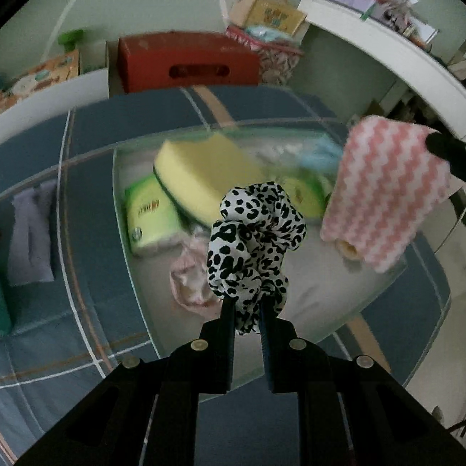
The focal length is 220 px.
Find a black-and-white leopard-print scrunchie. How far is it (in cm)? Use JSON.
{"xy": [262, 225], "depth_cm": 12.1}
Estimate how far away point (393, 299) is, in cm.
23.9
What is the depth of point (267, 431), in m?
0.140
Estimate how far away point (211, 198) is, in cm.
14.7
